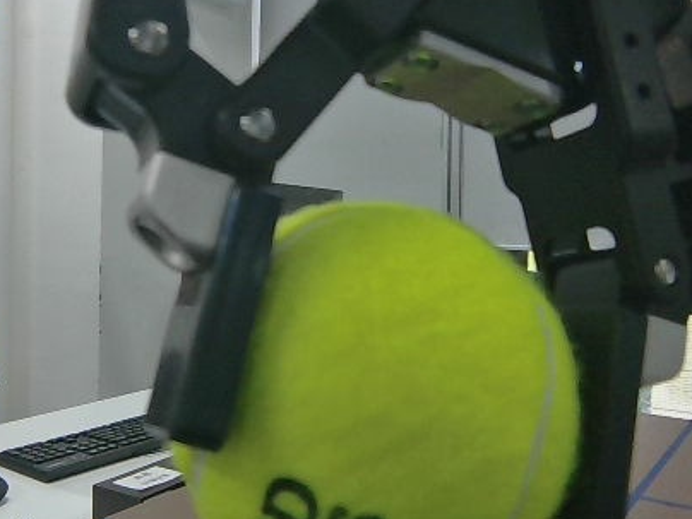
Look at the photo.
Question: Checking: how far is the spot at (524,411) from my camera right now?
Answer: Around 10.7cm

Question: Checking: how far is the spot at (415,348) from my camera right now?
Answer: Around 10.4cm

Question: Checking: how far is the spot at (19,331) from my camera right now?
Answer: Around 234.4cm

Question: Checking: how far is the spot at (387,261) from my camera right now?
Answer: Around 10.9cm

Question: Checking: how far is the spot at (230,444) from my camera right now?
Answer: Around 10.7cm

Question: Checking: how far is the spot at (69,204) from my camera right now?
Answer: Around 225.9cm

